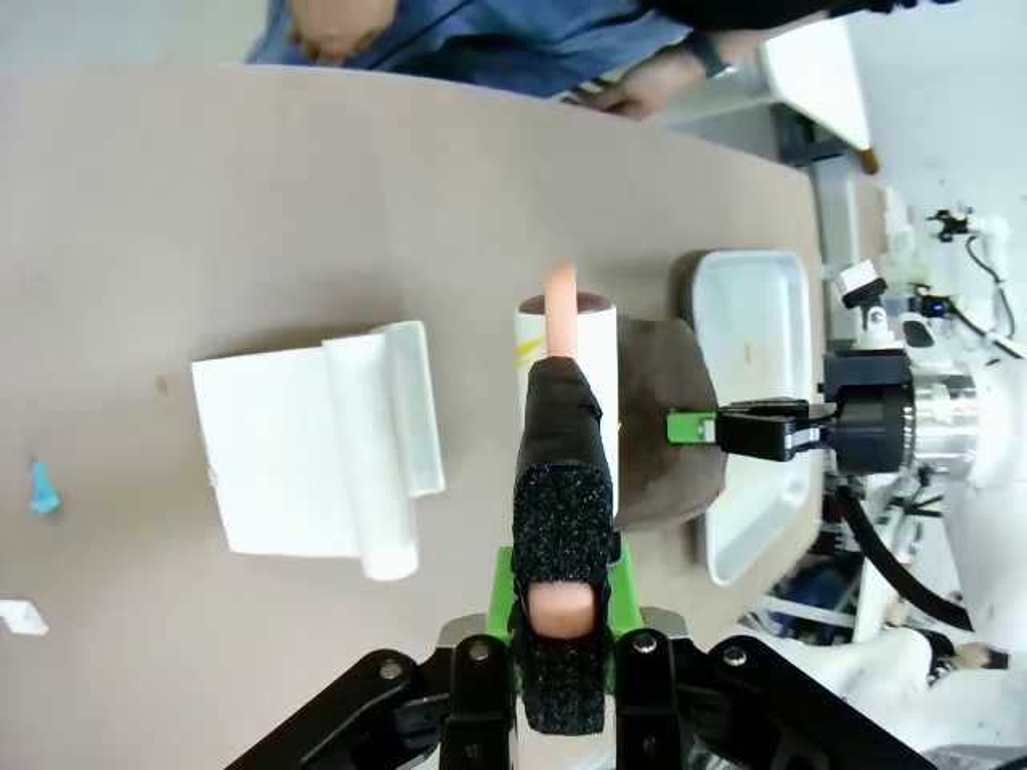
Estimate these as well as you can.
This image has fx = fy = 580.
| gripper opening for the white roll at [355, 360] | 2.6 cm |
| depth to the white roll at [355, 360] | 23.0 cm |
